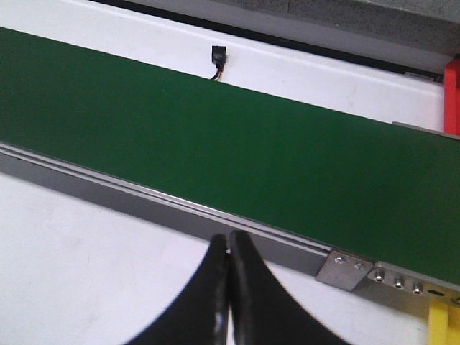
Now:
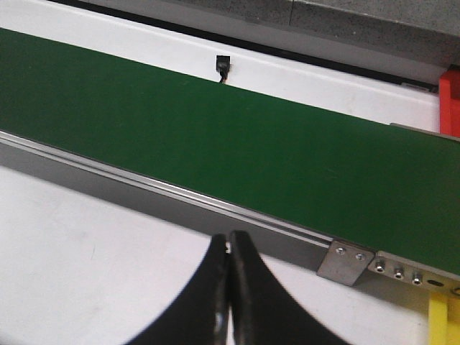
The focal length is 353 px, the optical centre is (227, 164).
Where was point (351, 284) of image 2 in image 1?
[350, 290]
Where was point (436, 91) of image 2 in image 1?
[441, 81]
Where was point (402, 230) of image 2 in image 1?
[403, 238]
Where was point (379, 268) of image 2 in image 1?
[378, 278]
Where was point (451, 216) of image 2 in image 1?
[454, 223]
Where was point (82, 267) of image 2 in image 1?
[78, 275]
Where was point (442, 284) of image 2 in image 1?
[443, 294]
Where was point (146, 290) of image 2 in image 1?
[143, 298]
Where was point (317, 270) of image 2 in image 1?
[315, 276]
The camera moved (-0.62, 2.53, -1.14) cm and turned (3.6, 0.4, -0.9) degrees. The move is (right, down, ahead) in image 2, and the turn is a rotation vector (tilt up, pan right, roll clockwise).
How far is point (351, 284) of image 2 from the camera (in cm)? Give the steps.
Same point in image 1: (350, 290)
Lens distortion: small
With the camera's turn undone = (350, 290) rotated by (-3.6, -0.4, 0.9) degrees = (348, 317)
Shift in y = 317 - 284 = 33 px
Pixels from centre = 317 - 164 = 153 px
Depth = (focal length × move down - pixels from centre × move ahead) / shift = (353 × 2.53 - 153 × (-1.14)) / 33 = (893.09 - (-174.42)) / 33 = 1067.51 / 33 = 32.3 cm
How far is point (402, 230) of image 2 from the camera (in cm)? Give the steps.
Same point in image 1: (403, 238)
Lens distortion: small
With the camera's turn undone = (403, 238) rotated by (-3.6, -0.4, 0.9) degrees = (401, 264)
Shift in y = 264 - 230 = 34 px
Pixels from centre = 264 - 164 = 100 px
Depth = (focal length × move down - pixels from centre × move ahead) / shift = (353 × 2.53 - 100 × (-1.14)) / 34 = (893.09 - (-114)) / 34 = 1007.09 / 34 = 29.6 cm
